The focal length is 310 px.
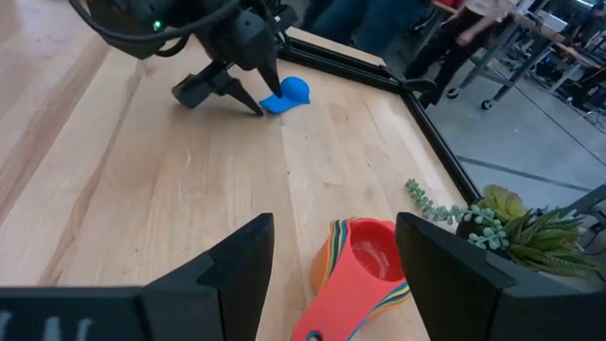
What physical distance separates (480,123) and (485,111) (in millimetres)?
431

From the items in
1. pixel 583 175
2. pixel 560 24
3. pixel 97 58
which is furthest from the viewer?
pixel 583 175

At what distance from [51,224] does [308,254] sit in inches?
8.31

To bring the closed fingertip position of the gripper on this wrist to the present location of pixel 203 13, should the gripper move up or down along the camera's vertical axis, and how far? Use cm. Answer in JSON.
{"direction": "up", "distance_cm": 17.4}

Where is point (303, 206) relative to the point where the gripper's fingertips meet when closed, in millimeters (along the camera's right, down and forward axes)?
(-12, 19, 229)

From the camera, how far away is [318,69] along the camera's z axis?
0.593 metres

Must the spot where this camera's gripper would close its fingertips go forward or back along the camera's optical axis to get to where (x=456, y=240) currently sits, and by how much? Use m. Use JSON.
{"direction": "back", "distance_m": 0.028}

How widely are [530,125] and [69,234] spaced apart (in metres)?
4.531

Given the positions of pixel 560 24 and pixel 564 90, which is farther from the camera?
pixel 564 90

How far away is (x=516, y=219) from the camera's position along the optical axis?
332mm

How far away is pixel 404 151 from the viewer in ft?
1.660

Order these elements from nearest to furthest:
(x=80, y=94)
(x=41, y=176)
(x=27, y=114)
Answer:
(x=41, y=176) → (x=27, y=114) → (x=80, y=94)

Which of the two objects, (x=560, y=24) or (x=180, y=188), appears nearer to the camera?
(x=180, y=188)

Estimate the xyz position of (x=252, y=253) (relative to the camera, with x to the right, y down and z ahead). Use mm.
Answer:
(-13, 20, 76)

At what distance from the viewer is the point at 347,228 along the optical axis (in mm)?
246

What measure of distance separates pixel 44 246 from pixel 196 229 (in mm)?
106

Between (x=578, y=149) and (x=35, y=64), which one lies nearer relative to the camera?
(x=35, y=64)

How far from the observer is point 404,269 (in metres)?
0.098

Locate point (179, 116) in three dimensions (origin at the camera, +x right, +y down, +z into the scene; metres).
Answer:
(-0.149, -0.067, 0.362)

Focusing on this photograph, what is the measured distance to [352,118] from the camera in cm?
51.3

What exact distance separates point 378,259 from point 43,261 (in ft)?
0.815

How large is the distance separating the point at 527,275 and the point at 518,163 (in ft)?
10.842

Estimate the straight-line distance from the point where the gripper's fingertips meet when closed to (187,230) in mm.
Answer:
197

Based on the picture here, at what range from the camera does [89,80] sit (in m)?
0.347

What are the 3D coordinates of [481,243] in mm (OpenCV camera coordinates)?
(193, 78, 331)

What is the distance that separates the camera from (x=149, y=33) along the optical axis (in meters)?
0.257

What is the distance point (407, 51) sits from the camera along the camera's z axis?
11.957ft
